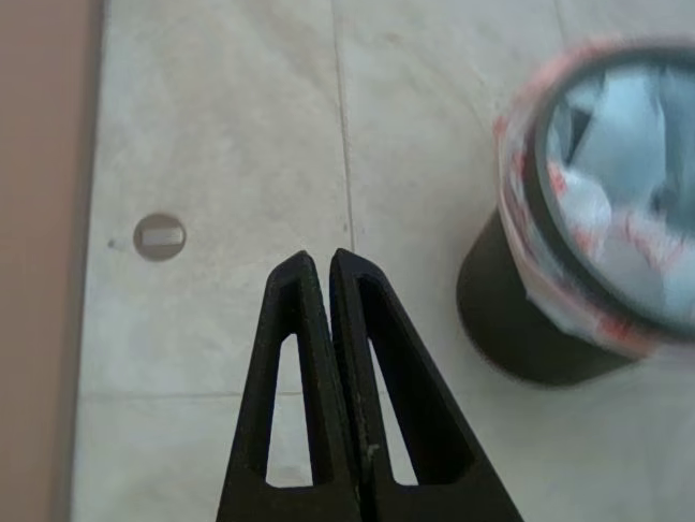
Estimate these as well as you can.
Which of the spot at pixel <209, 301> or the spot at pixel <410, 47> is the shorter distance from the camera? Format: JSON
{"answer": "spot at pixel <209, 301>"}

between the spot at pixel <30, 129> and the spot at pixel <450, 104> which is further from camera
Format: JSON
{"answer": "spot at pixel <450, 104>"}

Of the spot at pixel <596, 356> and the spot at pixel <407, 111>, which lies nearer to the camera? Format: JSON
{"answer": "spot at pixel <596, 356>"}

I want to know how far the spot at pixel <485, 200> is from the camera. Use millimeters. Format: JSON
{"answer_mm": 882}

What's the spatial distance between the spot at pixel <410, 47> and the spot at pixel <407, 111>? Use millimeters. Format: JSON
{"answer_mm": 108}

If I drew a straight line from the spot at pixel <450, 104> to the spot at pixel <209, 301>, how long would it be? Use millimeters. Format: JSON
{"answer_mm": 419}

